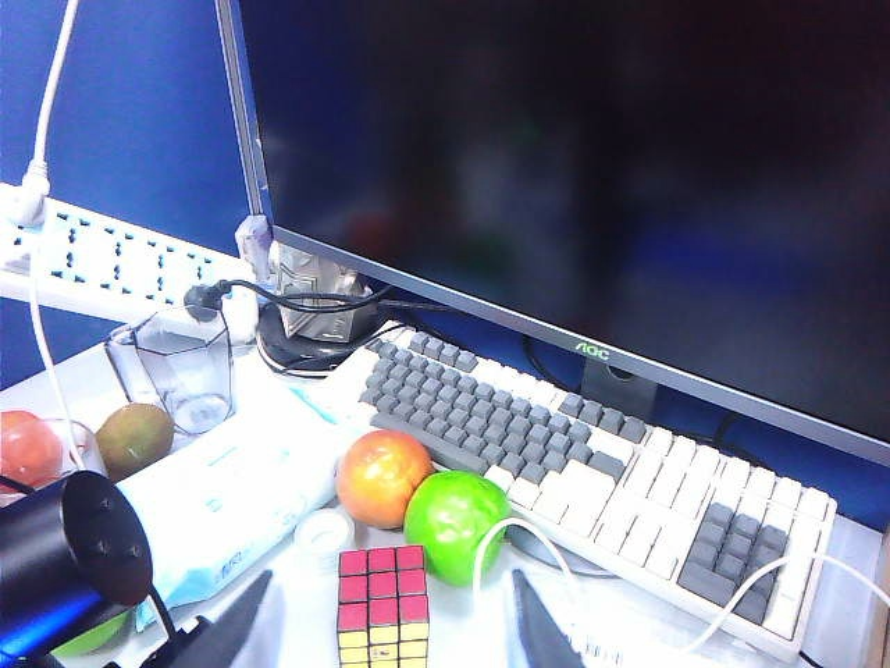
In this image, the keyboard @ (682, 518) sits on the gripper's right.
The forward distance from the fingertips along the tool axis to the keyboard @ (682, 518) is 278 mm.
